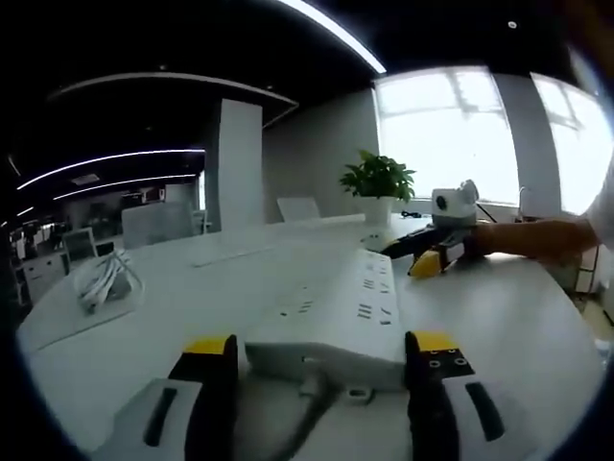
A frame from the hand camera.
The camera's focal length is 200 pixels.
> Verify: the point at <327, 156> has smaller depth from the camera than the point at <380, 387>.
No.
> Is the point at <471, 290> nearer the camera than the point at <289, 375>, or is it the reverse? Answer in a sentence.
The point at <289, 375> is nearer.
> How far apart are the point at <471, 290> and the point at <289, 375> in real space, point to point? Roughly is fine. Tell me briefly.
About 8 inches.
